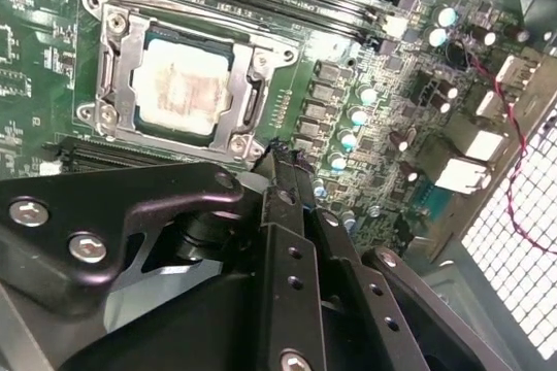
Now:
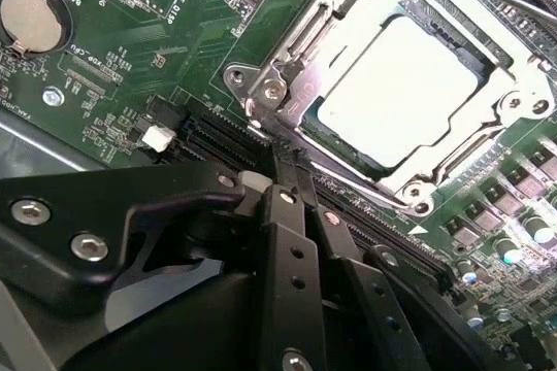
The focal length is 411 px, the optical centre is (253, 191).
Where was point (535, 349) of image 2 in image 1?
[406, 229]
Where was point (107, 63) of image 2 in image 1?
[8, 134]
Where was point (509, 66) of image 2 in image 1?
[248, 39]
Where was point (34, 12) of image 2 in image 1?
out of view
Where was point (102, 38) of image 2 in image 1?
out of view
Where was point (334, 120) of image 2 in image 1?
[154, 117]
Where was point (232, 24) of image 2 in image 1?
[65, 82]
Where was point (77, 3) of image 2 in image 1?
out of view
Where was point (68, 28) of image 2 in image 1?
out of view
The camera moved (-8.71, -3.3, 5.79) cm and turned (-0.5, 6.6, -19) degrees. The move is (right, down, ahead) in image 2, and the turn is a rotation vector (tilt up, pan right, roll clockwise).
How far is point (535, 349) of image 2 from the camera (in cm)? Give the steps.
Same point in image 1: (406, 229)
Lens distortion: small
Without the rotation = (406, 229) rotated by (0.5, -6.6, 19) degrees = (336, 263)
Shift in x = 336 − 535 = -199 px
Pixels from centre = 336 − 253 = 83 px
Depth = (focal length × move right − pixels from centre × move ahead) ÷ shift = (411 × (-8.71) − 83 × 5.79) ÷ (-199) = (-3579.81 − 480.57) ÷ (-199) = -4060.38 ÷ (-199) = 20.4 cm
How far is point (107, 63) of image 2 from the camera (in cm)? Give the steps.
Same point in image 1: (8, 134)
Lens distortion: small
Without the rotation = (8, 134) rotated by (0.5, -6.6, 19) degrees = (-25, 35)
Shift in x = -25 − 107 = -132 px
Pixels from centre = -25 − 253 = -278 px
Depth = (focal length × move right − pixels from centre × move ahead) ÷ shift = (411 × (-8.71) − (-278) × 5.79) ÷ (-132) = (-3579.81 − (-1609.62)) ÷ (-132) = -1970.19 ÷ (-132) = 14.9 cm
